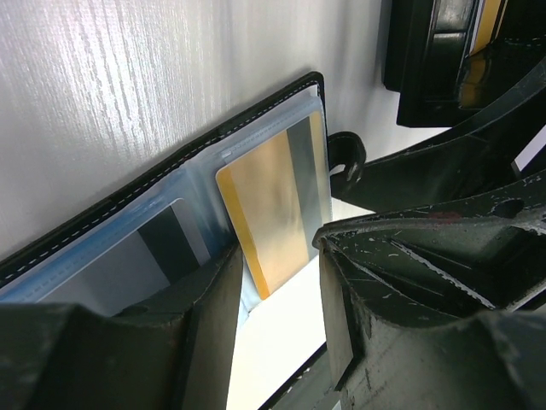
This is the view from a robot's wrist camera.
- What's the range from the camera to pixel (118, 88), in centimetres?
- Roughly 9.1 centimetres from the viewpoint.
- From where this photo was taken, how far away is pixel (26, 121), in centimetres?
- Depth: 7.8 centimetres.
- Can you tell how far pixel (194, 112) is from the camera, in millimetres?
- Maybe 111 millimetres.
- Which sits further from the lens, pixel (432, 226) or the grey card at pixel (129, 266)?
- Pixel (432, 226) is further away.
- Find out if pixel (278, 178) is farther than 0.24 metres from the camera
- no
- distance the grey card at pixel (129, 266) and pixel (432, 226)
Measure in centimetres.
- Just about 11.1 centimetres.
